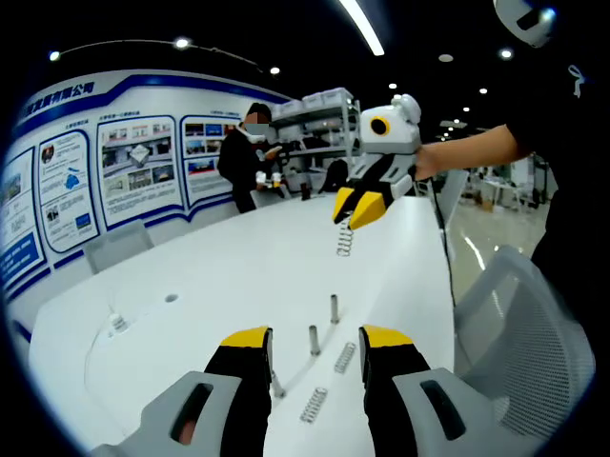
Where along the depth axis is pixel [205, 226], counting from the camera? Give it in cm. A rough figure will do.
Depth: 225 centimeters.

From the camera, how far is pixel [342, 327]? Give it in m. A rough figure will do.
Looks like 0.32 meters.

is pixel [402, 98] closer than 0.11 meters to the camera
no

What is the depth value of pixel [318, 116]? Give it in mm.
About 2513 millimeters from the camera.

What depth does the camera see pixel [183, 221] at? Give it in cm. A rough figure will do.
Looks like 198 centimeters.

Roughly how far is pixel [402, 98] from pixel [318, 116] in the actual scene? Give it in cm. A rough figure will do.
Roughly 274 centimeters in a straight line.

